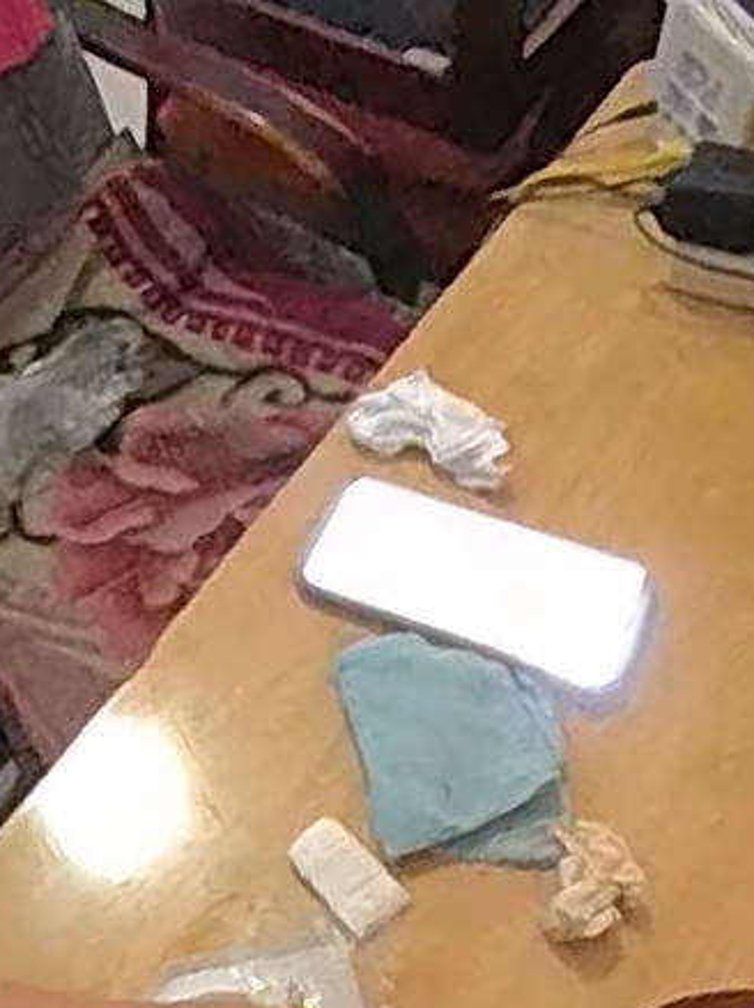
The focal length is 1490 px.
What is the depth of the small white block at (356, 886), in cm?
66.0
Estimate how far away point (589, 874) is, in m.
0.643
